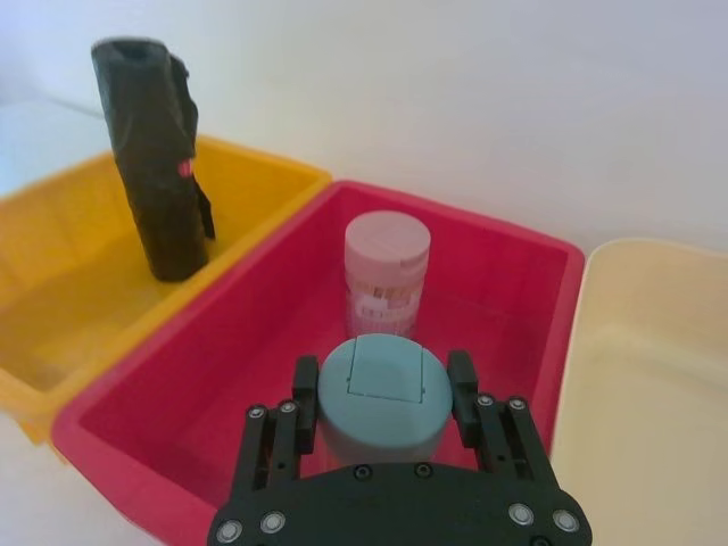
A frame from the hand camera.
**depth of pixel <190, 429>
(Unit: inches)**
Depth: 9.7 inches.

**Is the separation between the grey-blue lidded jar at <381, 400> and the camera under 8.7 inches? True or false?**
True.

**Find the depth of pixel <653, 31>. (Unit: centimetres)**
It's 28.2 centimetres away.

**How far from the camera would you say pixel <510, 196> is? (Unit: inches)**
The depth is 15.2 inches.

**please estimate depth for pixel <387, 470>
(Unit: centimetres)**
Approximately 11.1 centimetres.

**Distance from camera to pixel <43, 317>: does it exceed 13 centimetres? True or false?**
True.

